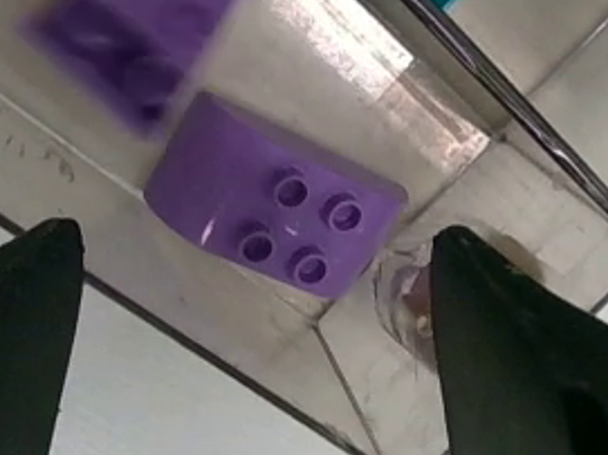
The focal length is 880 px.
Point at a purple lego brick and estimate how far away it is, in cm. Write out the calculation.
Location: (238, 184)
Opposite edges: (166, 151), (376, 252)
Apparent size = √((376 - 166)² + (252 - 151)²) = 233 px
Real size ≈ 5.7 cm
Depth = focal length × real size / apparent size = 880 × 5.7 / 233 = 21.5 cm
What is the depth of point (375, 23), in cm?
22.1
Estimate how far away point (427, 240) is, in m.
0.23
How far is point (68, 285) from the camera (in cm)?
14.2
